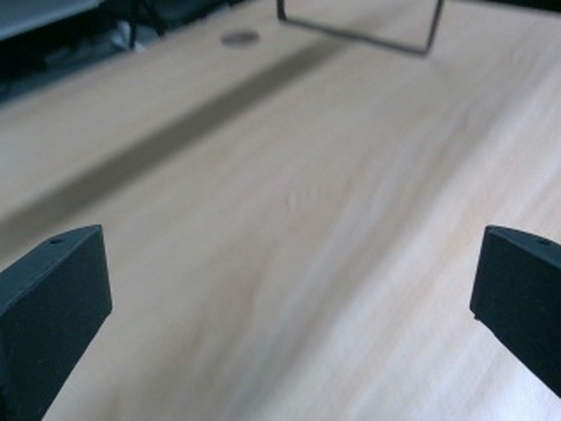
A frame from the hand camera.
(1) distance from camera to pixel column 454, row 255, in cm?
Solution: I'd estimate 22.5 centimetres.
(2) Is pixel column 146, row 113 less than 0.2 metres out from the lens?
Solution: Nope
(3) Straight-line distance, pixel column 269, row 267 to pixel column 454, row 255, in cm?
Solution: They're about 10.7 centimetres apart.
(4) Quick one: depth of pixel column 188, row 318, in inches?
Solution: Around 7.9 inches.
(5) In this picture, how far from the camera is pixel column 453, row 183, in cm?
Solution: Somewhere near 27.0 centimetres.
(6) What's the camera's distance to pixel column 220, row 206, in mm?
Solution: Maybe 261 millimetres.
